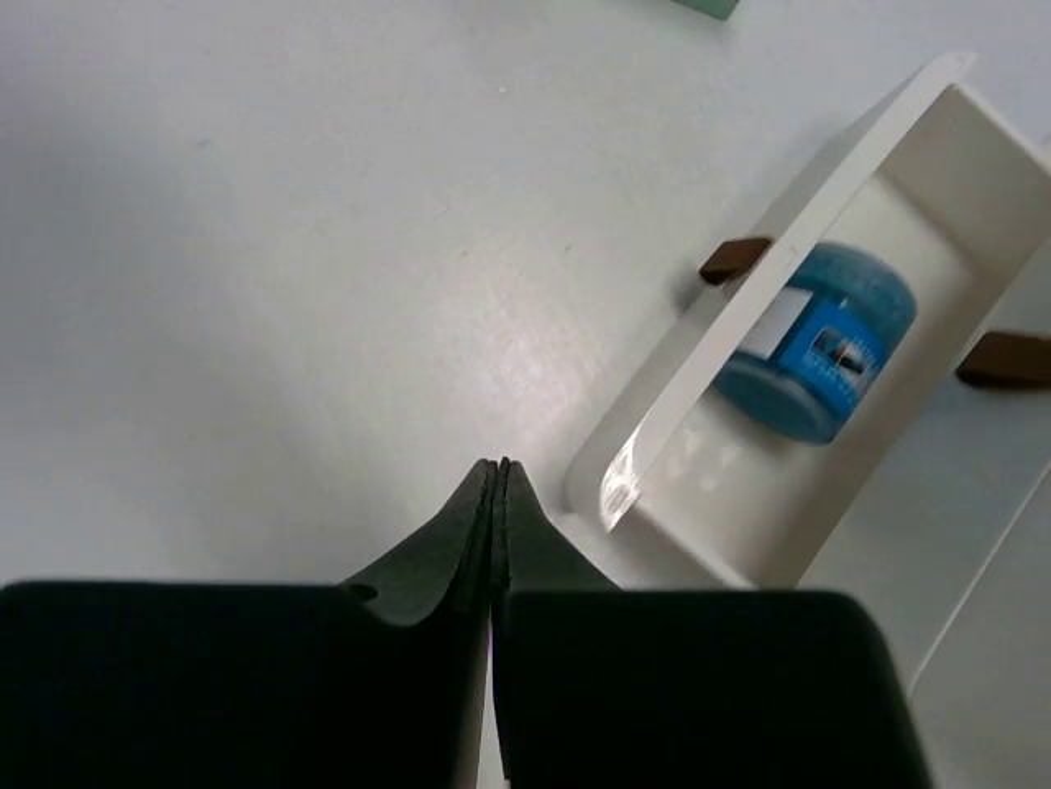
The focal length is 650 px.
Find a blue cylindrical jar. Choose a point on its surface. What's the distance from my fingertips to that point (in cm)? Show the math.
Where the fingertips would meet: at (498, 476), depth ≈ 14.9 cm
Blue cylindrical jar: at (818, 346), depth ≈ 27.2 cm
Forward = object depth - fingertip depth = 27.2 - 14.9 = 12.3 cm
Right of the fingertips ≈ 13.0 cm
Down from the fingertips ≈ -4.1 cm
Distance = sqrt(forward^2 + right^2 + down^2) = sqrt(12.3^2 + 13.0^2 + (-4.1)^2) = 18.4 cm
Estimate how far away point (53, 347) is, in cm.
30.2
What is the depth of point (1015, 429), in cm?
21.1
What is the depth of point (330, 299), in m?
0.318
